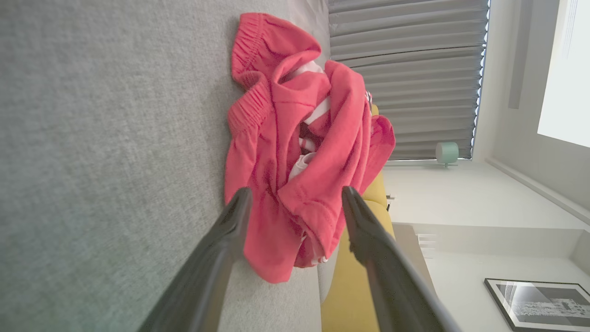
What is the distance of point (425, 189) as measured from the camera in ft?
8.26

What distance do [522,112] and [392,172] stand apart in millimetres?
1654

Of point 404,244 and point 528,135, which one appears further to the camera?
point 528,135

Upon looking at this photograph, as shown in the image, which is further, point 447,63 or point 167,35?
point 447,63

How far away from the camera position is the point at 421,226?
1891mm

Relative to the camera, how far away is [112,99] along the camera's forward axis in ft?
0.30

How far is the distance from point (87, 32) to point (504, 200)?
9.673 feet

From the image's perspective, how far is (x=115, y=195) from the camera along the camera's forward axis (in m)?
0.09

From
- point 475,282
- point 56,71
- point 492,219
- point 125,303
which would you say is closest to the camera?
point 56,71

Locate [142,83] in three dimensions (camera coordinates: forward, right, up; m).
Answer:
(0.105, -0.072, 0.044)

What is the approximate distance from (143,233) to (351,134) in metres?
0.14

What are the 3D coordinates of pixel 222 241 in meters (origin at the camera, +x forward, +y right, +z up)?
(0.074, -0.024, -0.022)

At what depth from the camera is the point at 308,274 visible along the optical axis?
38.9 cm

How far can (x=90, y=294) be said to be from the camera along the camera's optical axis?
86mm

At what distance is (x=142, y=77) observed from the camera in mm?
105

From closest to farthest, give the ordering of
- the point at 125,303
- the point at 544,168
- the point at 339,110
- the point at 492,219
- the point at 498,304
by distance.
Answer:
the point at 125,303 → the point at 339,110 → the point at 498,304 → the point at 492,219 → the point at 544,168

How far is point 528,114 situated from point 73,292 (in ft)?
12.39

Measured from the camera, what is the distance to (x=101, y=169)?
0.294ft

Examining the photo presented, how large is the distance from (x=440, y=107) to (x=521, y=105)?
2.920ft

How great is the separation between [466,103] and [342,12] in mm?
2167

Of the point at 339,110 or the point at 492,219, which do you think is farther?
the point at 492,219

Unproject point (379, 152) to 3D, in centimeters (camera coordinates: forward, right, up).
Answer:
(22.6, 8.5, 2.4)

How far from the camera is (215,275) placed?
2.58 inches
